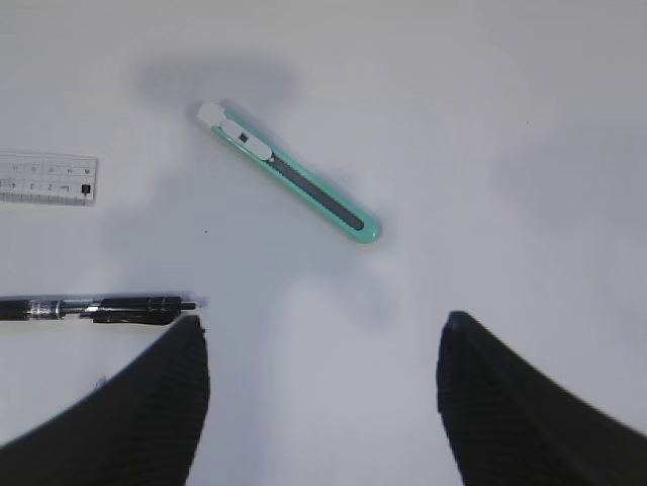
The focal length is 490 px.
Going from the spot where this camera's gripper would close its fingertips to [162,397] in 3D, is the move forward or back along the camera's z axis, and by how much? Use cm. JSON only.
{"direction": "back", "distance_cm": 3.2}

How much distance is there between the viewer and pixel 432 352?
0.949 ft

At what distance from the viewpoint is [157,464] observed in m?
0.09

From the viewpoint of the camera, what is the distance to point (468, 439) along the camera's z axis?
10.1 centimetres

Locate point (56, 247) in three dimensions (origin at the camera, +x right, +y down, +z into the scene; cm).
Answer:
(-15.8, 1.4, 29.4)

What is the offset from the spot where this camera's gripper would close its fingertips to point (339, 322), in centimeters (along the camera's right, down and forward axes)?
(0.9, 3.2, 17.0)

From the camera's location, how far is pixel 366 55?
0.31 m

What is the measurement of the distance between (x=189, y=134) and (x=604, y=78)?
10.14 inches

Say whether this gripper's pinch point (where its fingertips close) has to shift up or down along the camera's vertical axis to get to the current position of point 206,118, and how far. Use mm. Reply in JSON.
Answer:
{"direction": "up", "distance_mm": 87}

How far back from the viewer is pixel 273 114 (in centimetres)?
30.5

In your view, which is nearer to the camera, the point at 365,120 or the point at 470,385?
the point at 470,385

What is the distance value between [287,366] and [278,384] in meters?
0.01

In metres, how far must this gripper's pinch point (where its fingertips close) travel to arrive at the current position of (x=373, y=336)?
0.18

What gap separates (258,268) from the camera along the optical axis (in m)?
0.29

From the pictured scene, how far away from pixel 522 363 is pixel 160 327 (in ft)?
0.78

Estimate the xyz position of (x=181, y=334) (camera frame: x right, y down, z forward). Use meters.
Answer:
(-0.030, 0.023, 0.104)

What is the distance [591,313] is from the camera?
29.3cm

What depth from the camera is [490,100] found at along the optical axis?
0.31 m

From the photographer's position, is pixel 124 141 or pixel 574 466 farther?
pixel 124 141

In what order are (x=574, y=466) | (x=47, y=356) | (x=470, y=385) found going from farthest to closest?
1. (x=47, y=356)
2. (x=470, y=385)
3. (x=574, y=466)

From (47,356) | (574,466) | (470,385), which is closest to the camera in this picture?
(574,466)

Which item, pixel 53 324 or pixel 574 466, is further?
pixel 53 324

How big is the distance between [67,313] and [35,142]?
0.10 meters

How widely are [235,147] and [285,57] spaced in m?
0.07

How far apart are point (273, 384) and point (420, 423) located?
0.284 feet

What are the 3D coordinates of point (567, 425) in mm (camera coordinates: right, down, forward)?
(35, 29, 73)

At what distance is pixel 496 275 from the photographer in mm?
295
